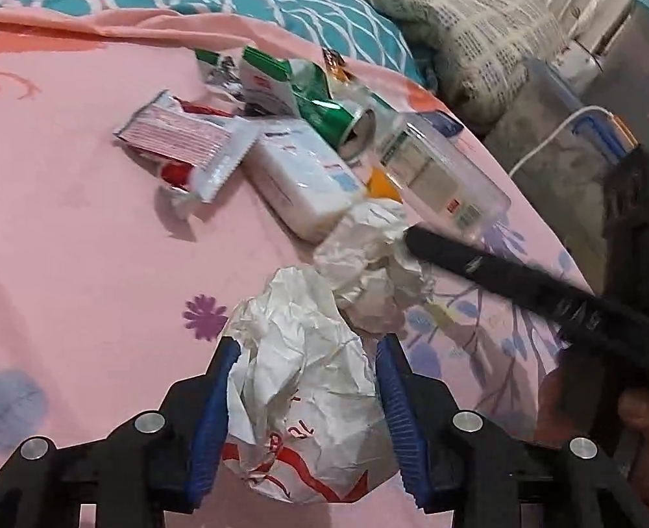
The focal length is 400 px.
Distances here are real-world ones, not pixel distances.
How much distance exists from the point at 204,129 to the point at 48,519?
235 millimetres

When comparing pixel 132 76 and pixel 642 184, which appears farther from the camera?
pixel 132 76

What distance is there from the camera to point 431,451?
0.072 meters

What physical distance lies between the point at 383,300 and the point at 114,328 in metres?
0.143

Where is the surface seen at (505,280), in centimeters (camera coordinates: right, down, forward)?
(7.7, 0.7, 15.7)

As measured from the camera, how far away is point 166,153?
0.737 ft

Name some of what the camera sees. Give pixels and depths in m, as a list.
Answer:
- pink wrapper (184, 138): 0.231 m
- white packet (307, 180): 0.251 m
- knitted cushion (476, 37): 0.690 m

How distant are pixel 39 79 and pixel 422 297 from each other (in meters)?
0.334

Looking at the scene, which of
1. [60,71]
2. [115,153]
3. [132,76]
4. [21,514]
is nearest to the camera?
[21,514]

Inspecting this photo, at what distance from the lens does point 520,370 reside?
30.5 cm

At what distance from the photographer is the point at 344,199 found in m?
0.261

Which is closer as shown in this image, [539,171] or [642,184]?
[642,184]

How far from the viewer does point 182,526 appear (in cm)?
12.9

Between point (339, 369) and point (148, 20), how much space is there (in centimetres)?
44.8

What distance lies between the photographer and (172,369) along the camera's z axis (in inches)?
6.69

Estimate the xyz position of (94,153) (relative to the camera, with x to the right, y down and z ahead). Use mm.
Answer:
(-149, -71, 220)

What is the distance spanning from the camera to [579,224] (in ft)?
2.247

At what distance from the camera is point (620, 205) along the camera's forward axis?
0.177 meters
